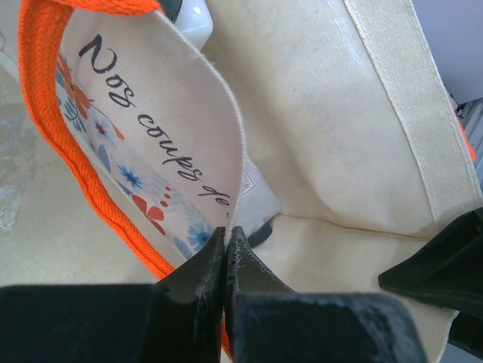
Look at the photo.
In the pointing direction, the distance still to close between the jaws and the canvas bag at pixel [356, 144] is 8.7 cm.
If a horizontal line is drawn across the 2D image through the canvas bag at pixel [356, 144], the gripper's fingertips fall below it.
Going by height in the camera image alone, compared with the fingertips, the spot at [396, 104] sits higher.
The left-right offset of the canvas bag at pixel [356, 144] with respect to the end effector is 9.2 cm to the right.
